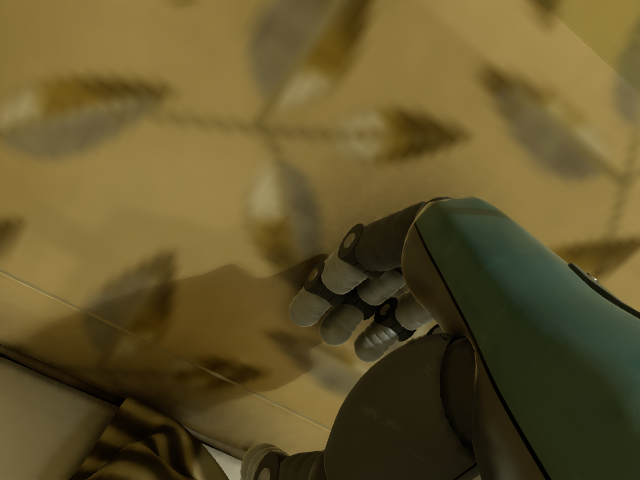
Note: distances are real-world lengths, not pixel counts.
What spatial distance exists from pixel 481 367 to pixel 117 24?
168 mm

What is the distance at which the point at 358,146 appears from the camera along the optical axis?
0.657 ft

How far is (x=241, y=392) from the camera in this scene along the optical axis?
10.19 inches

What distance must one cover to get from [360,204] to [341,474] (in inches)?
4.88

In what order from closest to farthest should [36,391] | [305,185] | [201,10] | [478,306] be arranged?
[478,306]
[201,10]
[305,185]
[36,391]

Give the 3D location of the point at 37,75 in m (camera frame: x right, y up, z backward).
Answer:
(-0.106, 0.062, -0.183)

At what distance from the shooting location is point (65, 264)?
0.723 ft

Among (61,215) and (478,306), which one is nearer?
(478,306)

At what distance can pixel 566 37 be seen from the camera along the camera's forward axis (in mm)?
184

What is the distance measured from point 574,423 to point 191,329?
0.645ft

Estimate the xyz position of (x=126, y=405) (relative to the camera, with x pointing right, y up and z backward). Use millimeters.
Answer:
(-93, -79, -235)

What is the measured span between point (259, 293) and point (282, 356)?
0.04m

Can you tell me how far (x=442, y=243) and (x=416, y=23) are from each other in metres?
0.10

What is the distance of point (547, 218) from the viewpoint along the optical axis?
218 millimetres

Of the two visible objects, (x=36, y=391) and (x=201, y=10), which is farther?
(x=36, y=391)

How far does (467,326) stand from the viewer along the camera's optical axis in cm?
9.8

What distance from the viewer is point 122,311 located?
0.764 ft

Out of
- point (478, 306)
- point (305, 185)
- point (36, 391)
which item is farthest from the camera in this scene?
point (36, 391)

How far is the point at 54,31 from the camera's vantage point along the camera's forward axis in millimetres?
177

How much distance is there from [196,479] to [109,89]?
169 mm

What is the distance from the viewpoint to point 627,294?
0.784 feet

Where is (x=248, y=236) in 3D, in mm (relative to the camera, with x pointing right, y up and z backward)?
(-32, 2, -217)

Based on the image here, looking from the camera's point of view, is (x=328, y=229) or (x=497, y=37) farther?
(x=328, y=229)
